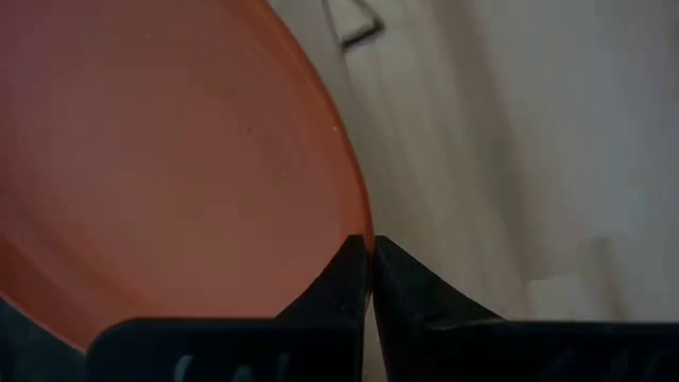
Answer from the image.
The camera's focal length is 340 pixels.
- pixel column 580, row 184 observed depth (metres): 0.248
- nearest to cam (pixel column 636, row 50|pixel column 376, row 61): pixel column 636, row 50
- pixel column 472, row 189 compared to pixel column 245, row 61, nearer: pixel column 245, row 61
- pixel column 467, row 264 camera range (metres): 0.285
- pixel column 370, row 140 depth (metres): 0.305
